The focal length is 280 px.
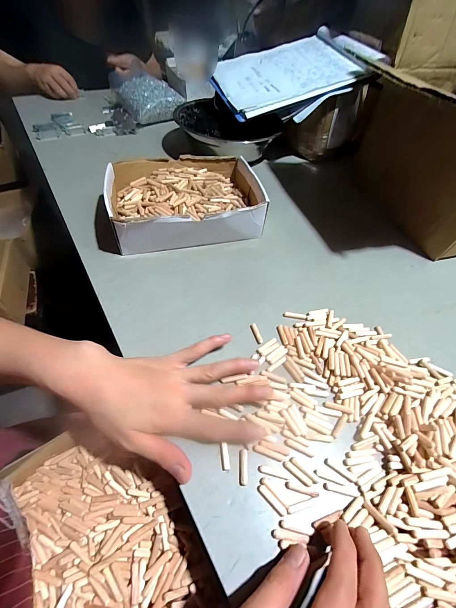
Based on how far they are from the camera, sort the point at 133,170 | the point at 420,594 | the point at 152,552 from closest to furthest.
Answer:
the point at 420,594
the point at 152,552
the point at 133,170

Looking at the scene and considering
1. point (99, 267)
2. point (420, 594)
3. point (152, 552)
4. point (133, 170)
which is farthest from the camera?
point (133, 170)

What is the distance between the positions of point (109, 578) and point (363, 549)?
0.228 m

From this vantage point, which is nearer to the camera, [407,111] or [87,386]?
[87,386]

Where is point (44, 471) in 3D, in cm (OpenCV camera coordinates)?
(-21.6, 19.7, 32.5)

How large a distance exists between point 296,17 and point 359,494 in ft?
2.941

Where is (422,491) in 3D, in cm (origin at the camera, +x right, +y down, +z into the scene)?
(17.5, 16.8, 24.9)

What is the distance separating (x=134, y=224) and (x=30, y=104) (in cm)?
66.8

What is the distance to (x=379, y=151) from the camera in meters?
0.564

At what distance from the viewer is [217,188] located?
0.505 meters

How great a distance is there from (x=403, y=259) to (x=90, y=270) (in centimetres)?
49.7

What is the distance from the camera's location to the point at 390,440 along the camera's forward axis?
0.920 feet

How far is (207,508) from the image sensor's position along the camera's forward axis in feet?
0.800

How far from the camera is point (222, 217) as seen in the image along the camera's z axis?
408 mm

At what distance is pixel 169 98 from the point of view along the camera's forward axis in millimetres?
700

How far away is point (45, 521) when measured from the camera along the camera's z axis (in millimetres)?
293

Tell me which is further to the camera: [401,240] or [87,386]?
[401,240]

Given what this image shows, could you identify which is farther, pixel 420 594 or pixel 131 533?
pixel 131 533

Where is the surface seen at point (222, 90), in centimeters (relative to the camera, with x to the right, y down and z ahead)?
(-1.0, -42.6, 55.3)

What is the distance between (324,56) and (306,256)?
45.9 centimetres

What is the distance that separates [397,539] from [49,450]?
372 millimetres

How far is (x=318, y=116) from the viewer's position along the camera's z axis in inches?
22.97

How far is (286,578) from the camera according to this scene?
20.1 centimetres
